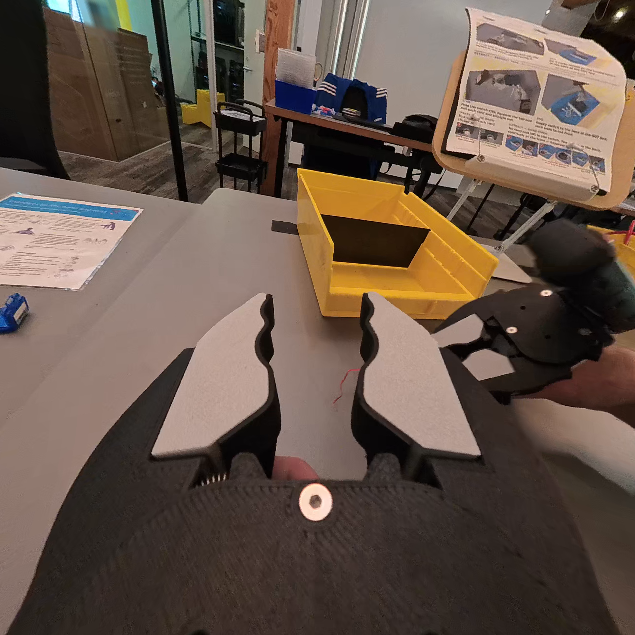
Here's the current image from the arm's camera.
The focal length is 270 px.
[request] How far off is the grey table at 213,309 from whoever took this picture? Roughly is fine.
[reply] 31 cm.
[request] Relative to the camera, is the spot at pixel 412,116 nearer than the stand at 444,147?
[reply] No.
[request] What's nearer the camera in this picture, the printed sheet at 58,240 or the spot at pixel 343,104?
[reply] The printed sheet at 58,240.
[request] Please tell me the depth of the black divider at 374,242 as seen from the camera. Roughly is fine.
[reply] 43 cm.
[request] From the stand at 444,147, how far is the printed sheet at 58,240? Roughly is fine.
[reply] 65 cm.
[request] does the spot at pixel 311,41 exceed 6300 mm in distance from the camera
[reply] No.
